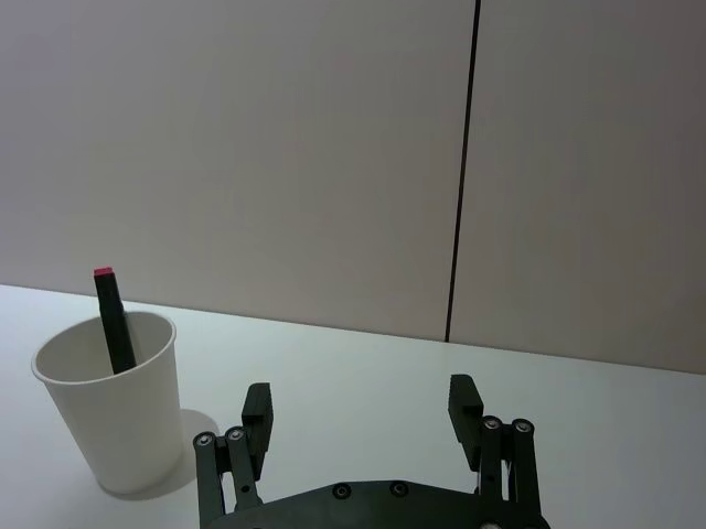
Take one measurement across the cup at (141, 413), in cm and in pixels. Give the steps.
Physical size ≈ 13.2 cm
Endpoints: (86, 320), (173, 466)
Apparent size = sqrt((173 - 86)^2 + (466 - 320)^2) = 170 px
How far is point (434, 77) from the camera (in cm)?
40.4
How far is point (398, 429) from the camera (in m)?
0.393
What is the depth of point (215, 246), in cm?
53.7
